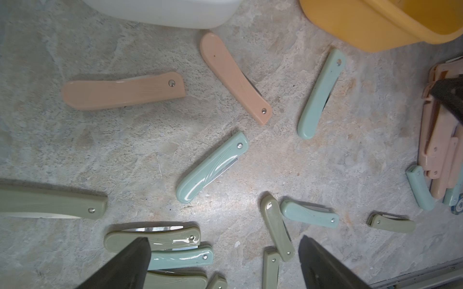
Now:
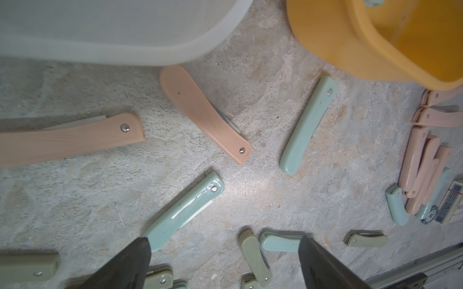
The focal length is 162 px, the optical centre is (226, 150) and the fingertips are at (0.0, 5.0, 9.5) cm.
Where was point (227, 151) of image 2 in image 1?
[251, 111]
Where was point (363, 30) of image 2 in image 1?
out of view
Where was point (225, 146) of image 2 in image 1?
[250, 106]
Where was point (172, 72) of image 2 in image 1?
[210, 38]
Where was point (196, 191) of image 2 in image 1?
[223, 148]
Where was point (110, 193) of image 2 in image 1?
[153, 144]
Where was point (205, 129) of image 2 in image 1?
[234, 89]
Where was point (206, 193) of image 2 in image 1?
[232, 150]
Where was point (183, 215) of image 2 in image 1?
[212, 171]
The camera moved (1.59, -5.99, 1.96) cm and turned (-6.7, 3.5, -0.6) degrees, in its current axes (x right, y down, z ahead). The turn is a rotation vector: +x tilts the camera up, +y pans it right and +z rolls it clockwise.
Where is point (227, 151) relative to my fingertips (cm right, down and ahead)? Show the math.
Same point in image 1: (251, 111)
Lens distortion: small
Corrected for the turn = (251, 111) rotated by (6.7, -3.5, 0.6) degrees = (242, 91)
Shift in y = 91 − 151 = -60 px
Pixels from centre = 91 − 150 = -59 px
Depth = (focal length × move down − pixels from centre × move ahead) ÷ shift = (162 × (-5.99) − (-59) × 1.96) ÷ (-60) = (-970.38 − (-115.64)) ÷ (-60) = -854.74 ÷ (-60) = 14.2 cm
Right of the camera = (x − centre x) × depth ÷ focal length = (227 − 226) × 14.2 ÷ 162 = 0.1 cm
Down from the camera = (y − centre y) × depth ÷ focal length = (151 − 150) × 14.2 ÷ 162 = 0.1 cm
From the fingertips = (right, down, depth) − fingertips = (0.1, 0.1, 14.2) − (0.0, 5.0, 9.5) = (0.1, -4.9, 4.7) cm
Between the fingers? no
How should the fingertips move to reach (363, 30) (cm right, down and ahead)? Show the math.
Same point in image 1: out of view, so can't triangulate
Depth ≈ 8.3 cm
Right of the camera ≈ 7.1 cm
Down from the camera ≈ -5.8 cm
From the fingertips = (right, down, depth) − fingertips = (7.1, -5.8, 8.3) − (0.0, 5.0, 9.5) = (7.1, -10.8, -1.2) cm
Between the fingers? no
